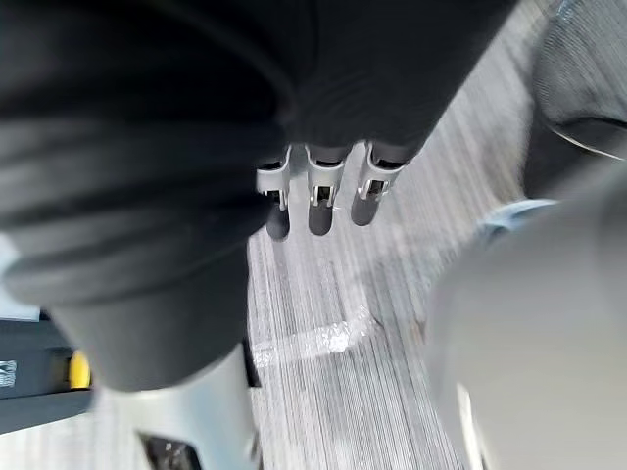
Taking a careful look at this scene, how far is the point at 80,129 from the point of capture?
40 mm

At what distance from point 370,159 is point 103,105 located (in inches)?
3.74

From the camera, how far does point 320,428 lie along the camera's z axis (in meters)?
0.568

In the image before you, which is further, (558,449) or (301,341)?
(301,341)

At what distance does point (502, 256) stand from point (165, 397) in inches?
5.38

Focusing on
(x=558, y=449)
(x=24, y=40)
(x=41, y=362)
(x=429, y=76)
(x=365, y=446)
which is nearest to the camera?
(x=24, y=40)

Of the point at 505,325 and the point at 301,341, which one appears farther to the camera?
the point at 301,341

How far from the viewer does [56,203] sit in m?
0.044

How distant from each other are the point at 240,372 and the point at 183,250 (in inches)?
1.42

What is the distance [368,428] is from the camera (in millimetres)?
526

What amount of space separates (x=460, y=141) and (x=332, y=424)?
1.892ft

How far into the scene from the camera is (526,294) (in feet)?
0.375

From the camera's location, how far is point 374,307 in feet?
1.832

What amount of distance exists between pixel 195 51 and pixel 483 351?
0.141 metres

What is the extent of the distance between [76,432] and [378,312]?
106.3 centimetres

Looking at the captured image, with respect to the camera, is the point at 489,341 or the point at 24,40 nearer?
the point at 24,40

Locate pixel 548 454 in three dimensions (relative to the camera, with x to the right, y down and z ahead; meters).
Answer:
(0.084, 0.072, 0.101)

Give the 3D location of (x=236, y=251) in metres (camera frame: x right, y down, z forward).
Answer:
(-0.014, 0.001, 0.062)

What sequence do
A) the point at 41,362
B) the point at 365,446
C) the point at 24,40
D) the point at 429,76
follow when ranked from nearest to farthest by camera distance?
the point at 24,40 → the point at 429,76 → the point at 365,446 → the point at 41,362

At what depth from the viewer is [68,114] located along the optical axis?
0.039m

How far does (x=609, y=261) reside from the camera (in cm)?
9.9

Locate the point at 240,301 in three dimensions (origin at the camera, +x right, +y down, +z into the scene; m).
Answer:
(-0.015, 0.012, 0.067)

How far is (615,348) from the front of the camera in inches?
3.69
